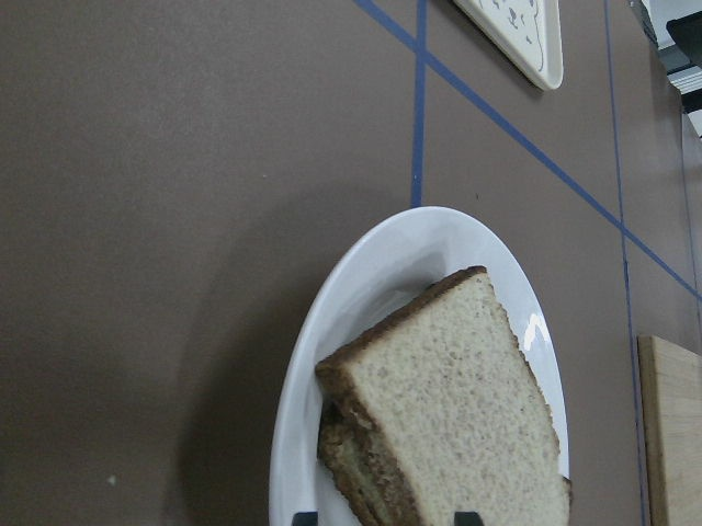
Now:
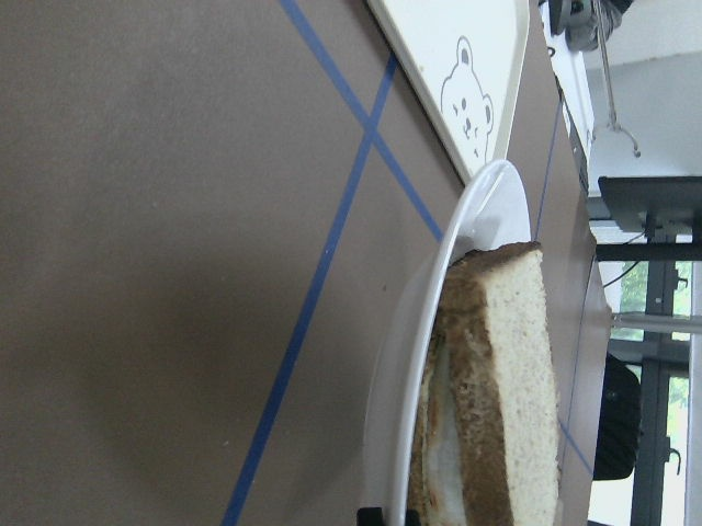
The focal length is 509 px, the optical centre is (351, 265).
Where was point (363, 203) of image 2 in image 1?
[435, 124]
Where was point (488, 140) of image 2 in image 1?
[538, 24]
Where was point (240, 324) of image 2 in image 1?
hidden
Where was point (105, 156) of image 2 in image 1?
[218, 148]
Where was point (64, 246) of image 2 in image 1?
[213, 232]
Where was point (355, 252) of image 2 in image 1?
[442, 172]
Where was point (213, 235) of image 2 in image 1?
[318, 191]
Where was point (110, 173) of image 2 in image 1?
[226, 162]
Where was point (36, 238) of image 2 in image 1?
[192, 231]
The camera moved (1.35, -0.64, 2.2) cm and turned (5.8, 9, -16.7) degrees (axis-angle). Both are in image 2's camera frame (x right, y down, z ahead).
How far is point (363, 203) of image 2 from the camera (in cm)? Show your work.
Same point in image 1: (435, 124)
Lens distortion: small
Without the rotation = (435, 124) rotated by (-5.8, -9, 16.7) degrees = (383, 197)
Disparity in x = 383 − 363 = 20 px
Pixels from centre = 383 − 351 = 32 px
Depth = (focal length × move right − pixels from centre × move ahead) ÷ disparity = (509 × 1.35 − 32 × 2.2) ÷ 20 = (687.15 − 70.4) ÷ 20 = 616.75 ÷ 20 = 30.8 cm
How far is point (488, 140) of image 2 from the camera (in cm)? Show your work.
Same point in image 1: (538, 24)
Lens distortion: small
Without the rotation = (538, 24) rotated by (-5.8, -9, 16.7) degrees = (496, 141)
Disparity in x = 496 − 488 = 8 px, too small to triangulate
Estimated depth ≈ 49.4 cm
